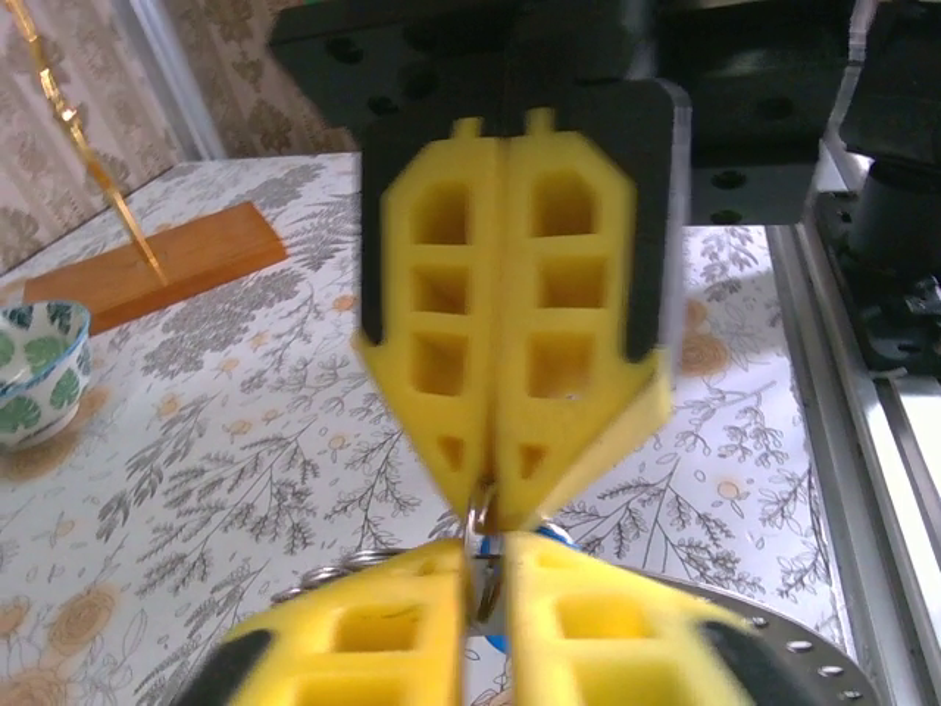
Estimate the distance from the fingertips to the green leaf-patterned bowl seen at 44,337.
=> The gap is 42.5 cm.
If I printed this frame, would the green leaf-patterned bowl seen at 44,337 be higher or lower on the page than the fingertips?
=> The green leaf-patterned bowl seen at 44,337 is higher in the frame.
